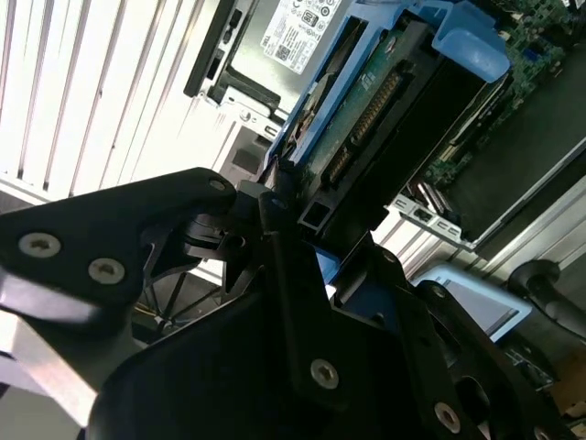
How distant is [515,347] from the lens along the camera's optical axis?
1815 millimetres

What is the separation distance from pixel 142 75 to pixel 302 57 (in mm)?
272

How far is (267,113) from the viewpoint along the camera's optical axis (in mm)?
324

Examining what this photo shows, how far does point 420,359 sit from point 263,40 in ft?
0.958

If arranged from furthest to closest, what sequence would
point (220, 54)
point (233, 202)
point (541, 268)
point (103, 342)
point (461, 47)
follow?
point (541, 268) → point (220, 54) → point (233, 202) → point (461, 47) → point (103, 342)

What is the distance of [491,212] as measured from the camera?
0.394 meters

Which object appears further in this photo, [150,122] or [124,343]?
[150,122]

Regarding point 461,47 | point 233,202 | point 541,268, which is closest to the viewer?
point 461,47

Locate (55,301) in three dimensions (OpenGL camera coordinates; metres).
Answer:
(-0.040, -0.014, -0.061)

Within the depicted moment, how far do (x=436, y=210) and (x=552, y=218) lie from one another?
308mm

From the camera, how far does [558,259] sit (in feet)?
1.999

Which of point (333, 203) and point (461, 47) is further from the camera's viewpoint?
point (333, 203)

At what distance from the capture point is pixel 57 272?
63 mm

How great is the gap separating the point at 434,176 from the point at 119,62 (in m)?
0.453

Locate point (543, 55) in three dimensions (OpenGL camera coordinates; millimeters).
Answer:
(297, 192, -423)

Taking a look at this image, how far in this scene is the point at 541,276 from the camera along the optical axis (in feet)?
2.010

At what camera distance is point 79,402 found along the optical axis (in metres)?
0.060

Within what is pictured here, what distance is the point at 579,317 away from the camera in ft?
1.797

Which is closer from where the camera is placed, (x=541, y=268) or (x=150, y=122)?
(x=150, y=122)

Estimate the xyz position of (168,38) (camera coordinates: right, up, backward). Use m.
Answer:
(-0.154, 0.225, -0.453)

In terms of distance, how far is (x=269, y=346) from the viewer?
7.3cm

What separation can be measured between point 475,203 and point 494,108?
0.430 feet
